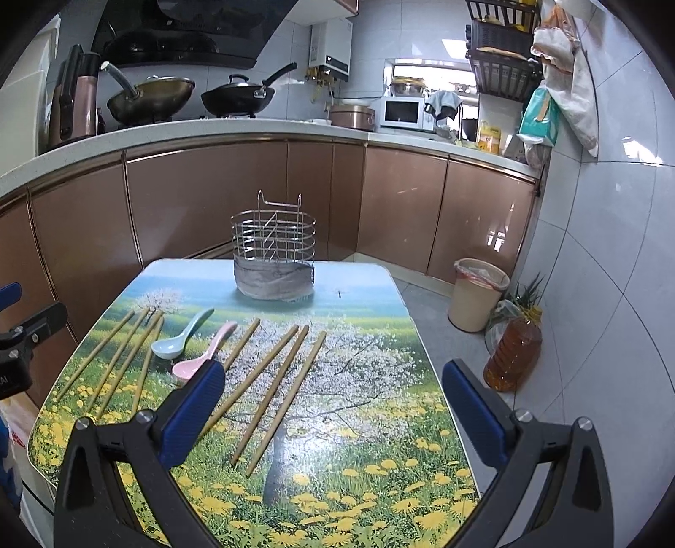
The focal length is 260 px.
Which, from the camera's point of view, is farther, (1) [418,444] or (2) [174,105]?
(2) [174,105]

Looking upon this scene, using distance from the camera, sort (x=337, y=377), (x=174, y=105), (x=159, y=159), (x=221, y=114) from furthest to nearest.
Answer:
(x=221, y=114), (x=174, y=105), (x=159, y=159), (x=337, y=377)

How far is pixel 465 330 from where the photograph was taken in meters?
1.104

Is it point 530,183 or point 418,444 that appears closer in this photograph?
point 418,444

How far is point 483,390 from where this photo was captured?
7.8 cm

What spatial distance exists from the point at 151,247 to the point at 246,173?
1.202ft

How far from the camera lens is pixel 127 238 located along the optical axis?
0.474 metres

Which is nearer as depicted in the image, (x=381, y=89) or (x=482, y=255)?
(x=482, y=255)

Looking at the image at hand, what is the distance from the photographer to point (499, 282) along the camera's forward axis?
1048 mm

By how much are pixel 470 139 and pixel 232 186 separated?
161.8 cm

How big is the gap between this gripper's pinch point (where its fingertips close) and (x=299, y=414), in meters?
0.184

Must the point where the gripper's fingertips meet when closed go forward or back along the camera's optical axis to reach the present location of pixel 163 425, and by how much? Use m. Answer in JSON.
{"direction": "back", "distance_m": 0.068}

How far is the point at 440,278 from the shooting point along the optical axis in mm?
1332

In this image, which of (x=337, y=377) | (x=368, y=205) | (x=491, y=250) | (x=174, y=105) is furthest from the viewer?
(x=368, y=205)

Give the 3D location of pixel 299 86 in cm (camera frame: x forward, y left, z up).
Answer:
(134.7, 22.9, 132.0)

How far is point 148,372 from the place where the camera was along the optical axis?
281 mm

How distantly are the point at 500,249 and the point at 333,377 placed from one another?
1146mm

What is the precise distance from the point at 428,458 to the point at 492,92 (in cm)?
184.7

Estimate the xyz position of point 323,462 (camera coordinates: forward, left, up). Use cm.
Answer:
(21.9, 1.1, -18.3)

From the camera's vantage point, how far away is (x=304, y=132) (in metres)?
0.844

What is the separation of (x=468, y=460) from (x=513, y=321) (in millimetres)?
730

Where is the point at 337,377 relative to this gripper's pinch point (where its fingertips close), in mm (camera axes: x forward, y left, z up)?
(192, -3, -85)

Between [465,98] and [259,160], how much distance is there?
1.595m

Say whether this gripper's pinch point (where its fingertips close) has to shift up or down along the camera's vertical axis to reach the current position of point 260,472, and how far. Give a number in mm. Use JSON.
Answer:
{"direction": "down", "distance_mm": 152}

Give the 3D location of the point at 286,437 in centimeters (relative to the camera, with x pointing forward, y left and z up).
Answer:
(24.2, 5.1, -16.6)

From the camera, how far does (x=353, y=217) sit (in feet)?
4.615

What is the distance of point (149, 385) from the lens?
10.38 inches
